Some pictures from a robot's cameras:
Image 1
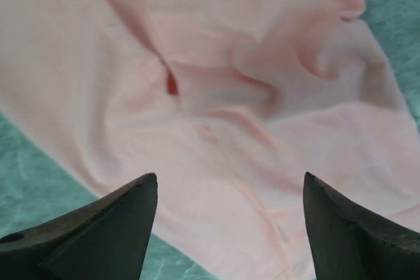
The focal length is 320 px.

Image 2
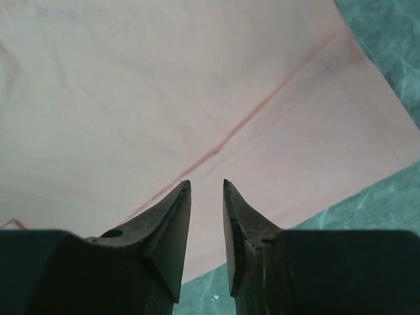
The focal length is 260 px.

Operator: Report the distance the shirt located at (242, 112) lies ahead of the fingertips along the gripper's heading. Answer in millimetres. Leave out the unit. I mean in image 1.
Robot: 66
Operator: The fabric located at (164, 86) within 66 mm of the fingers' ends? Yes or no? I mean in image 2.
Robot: no
